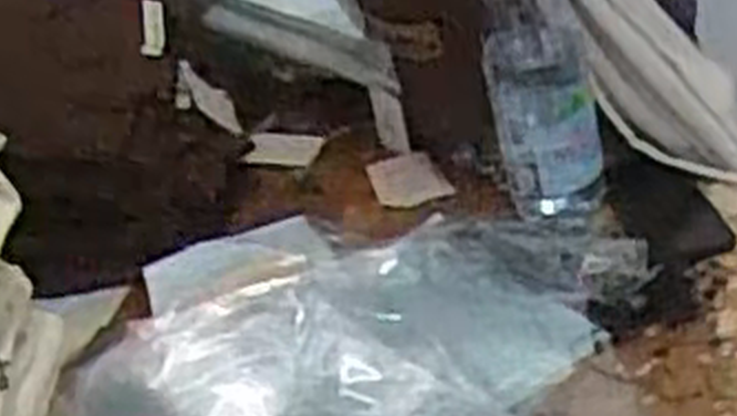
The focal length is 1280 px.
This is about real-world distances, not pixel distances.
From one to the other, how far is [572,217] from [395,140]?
215 mm

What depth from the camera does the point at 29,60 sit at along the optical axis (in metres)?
1.10

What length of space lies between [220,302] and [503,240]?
227 mm

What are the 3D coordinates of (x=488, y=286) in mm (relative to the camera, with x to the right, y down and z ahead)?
(90, 59, 969)

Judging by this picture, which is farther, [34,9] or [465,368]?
[34,9]

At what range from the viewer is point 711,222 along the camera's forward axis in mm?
1133

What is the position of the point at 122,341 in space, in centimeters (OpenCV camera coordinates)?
(-17.9, 9.9, 98.6)

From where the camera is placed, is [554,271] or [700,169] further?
[700,169]

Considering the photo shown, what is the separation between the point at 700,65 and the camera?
3.964 ft

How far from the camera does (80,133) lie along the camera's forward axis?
115.4 centimetres

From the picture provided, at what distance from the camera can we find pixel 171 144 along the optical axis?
3.822 feet

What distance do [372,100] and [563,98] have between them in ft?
0.85

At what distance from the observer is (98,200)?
3.567 ft

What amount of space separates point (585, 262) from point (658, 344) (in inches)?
3.24

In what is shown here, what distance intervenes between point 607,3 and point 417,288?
30.1 cm

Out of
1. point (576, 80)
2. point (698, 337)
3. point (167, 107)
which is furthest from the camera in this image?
point (167, 107)

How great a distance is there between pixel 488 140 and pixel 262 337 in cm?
31.0

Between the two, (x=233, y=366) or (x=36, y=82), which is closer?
(x=233, y=366)

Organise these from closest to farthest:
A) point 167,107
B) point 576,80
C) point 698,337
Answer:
point 698,337
point 576,80
point 167,107

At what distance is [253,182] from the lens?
3.949ft

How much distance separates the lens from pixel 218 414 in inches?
37.10

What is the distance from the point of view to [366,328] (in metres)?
0.98

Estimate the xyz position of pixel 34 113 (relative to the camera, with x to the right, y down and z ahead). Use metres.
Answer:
(-0.278, -0.079, 1.135)
